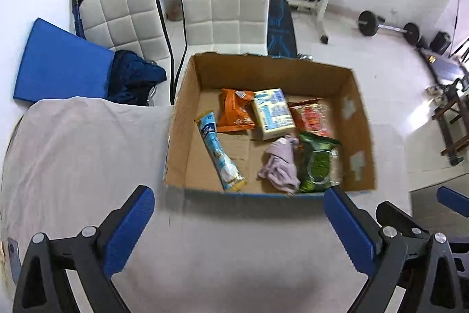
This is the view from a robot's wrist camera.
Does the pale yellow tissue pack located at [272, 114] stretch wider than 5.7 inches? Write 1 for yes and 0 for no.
0
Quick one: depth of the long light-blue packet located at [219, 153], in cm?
The camera is 38.0 centimeters from the long light-blue packet located at [219, 153].
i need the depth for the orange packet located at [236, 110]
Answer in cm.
The orange packet located at [236, 110] sits about 40.0 centimeters away.
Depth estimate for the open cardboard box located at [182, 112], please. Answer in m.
0.363 meters from the camera.
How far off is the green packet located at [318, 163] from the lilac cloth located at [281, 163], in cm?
Around 6.8 centimeters, point to point.
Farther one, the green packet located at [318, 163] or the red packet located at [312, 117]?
The red packet is deeper.
